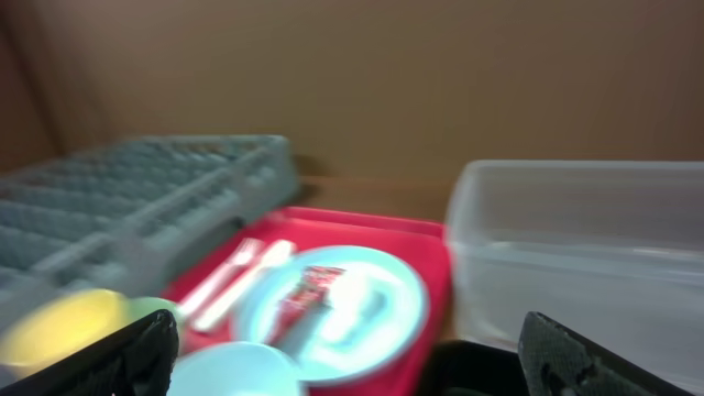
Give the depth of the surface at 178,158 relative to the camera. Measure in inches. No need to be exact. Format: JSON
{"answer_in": 29}
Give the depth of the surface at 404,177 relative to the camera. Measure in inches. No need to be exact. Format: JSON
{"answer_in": 26}
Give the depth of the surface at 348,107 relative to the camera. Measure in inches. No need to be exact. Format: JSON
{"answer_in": 25}
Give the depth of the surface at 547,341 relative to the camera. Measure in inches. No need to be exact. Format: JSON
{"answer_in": 3}
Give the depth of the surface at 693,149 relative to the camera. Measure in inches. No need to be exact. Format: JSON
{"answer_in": 18}
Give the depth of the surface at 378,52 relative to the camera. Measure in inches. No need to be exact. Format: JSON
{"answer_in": 22}
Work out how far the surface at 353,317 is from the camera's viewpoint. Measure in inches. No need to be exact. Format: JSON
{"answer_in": 13}
